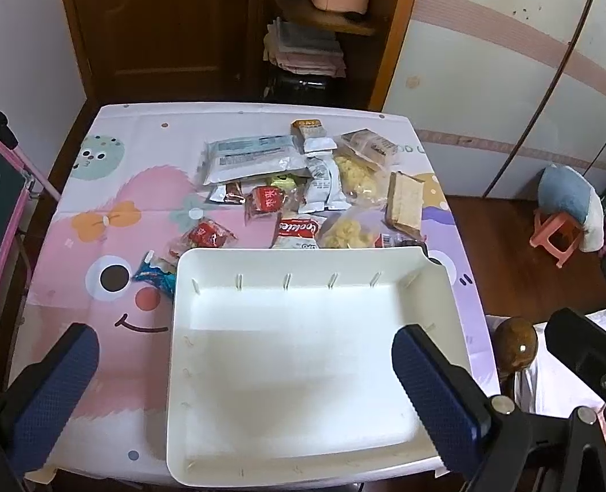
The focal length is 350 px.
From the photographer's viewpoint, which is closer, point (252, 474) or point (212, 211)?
point (252, 474)

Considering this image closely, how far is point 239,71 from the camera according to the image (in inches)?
61.04

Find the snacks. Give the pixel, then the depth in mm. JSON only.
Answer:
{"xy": [300, 189], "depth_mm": 509}

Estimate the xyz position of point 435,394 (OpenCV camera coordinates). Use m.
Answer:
(0.038, 0.041, 0.088)

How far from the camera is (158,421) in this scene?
0.320 meters

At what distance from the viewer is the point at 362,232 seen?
1.587 ft

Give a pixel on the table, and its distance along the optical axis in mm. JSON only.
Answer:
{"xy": [83, 241], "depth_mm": 427}

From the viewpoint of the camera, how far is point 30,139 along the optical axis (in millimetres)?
985

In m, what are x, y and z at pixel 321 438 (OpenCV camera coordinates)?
(0.027, 0.203, 0.335)

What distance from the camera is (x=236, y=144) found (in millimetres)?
541

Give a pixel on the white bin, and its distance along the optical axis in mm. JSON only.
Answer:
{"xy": [318, 355], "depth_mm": 386}

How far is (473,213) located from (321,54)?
962 mm

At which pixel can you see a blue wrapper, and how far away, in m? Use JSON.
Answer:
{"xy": [154, 272], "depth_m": 0.418}

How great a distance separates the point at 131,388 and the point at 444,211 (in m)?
0.507

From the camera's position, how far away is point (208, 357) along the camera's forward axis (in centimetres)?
36.5

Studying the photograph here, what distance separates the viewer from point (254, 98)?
5.442 ft

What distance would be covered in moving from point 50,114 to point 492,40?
1691mm

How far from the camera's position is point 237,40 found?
55.64 inches

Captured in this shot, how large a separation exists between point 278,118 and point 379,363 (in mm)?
453

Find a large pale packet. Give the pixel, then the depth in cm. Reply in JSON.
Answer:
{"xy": [252, 161], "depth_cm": 51.3}

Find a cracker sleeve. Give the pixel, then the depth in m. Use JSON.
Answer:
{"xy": [405, 201], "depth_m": 0.521}

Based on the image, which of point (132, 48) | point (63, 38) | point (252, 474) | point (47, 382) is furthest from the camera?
point (132, 48)

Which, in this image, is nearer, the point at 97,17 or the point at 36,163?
the point at 36,163
